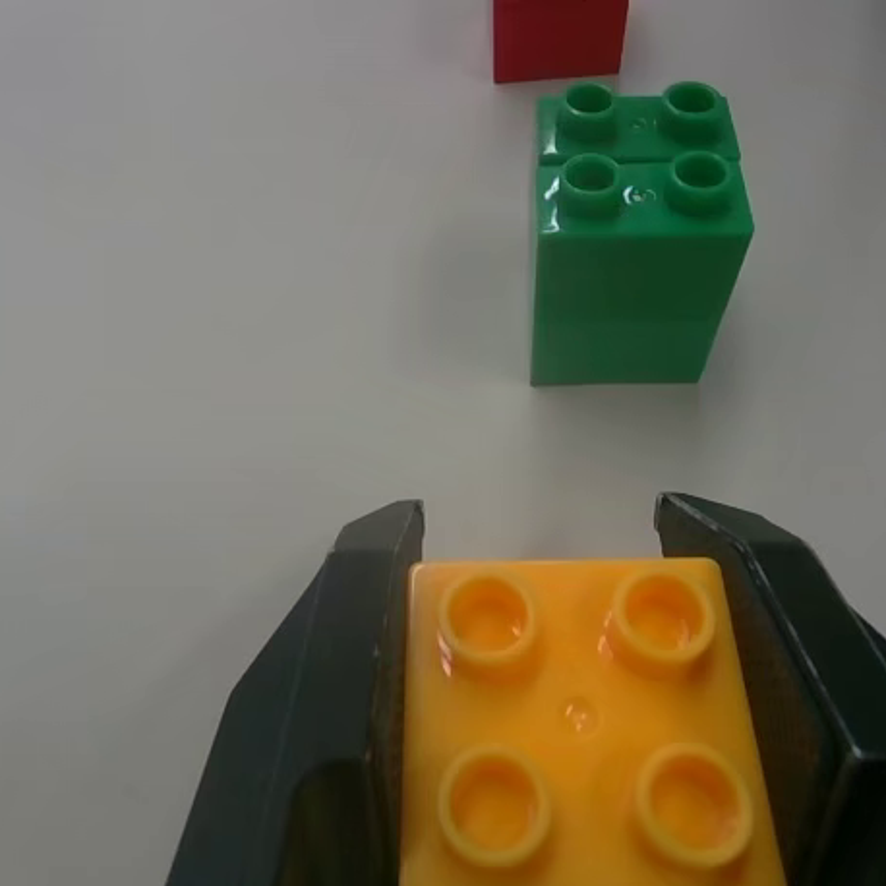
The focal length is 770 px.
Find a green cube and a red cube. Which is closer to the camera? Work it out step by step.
Green cube: pixel (637, 231), depth: about 10.5 cm
Red cube: pixel (561, 37), depth: about 17.2 cm
Compare the depths: 10.5 < 17.2
Closer: green cube
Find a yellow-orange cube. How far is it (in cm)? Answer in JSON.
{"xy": [585, 732], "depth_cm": 7.0}
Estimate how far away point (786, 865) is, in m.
0.065
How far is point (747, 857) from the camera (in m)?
0.065
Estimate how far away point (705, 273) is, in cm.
11.1
